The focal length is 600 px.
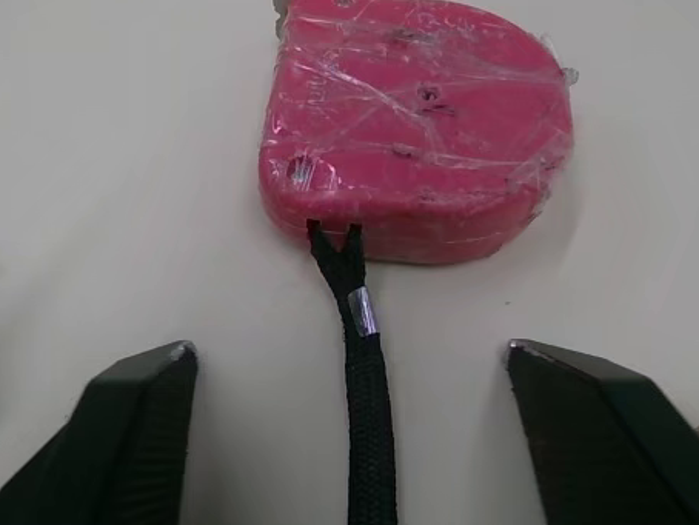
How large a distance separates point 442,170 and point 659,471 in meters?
0.058

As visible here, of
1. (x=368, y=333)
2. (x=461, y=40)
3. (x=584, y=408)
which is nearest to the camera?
(x=584, y=408)

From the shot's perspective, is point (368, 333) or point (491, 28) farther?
point (491, 28)

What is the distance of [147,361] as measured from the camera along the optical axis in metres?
0.090

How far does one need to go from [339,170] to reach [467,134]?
0.080 feet

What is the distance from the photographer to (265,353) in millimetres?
101

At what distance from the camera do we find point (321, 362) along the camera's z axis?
0.101 metres

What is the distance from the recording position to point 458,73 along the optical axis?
0.119m

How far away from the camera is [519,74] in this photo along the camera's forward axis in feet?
0.392

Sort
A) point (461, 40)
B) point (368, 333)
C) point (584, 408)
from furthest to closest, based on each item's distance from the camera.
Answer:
point (461, 40), point (368, 333), point (584, 408)

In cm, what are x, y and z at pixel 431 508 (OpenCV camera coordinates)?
(1.2, 3.7, 8.9)

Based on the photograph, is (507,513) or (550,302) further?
(550,302)

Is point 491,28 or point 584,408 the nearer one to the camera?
point 584,408

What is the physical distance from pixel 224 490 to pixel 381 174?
5.7cm

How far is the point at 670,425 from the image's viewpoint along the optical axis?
0.230ft

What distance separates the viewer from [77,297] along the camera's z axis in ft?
0.342

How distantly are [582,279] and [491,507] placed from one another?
0.047m

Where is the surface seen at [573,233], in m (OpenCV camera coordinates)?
(0.043, -0.006, 0.121)

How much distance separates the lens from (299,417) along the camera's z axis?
0.096 m

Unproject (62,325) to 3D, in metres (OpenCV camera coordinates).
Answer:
(-0.050, 0.011, 0.100)

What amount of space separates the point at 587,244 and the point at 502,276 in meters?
0.019

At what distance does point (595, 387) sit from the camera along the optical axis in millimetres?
78
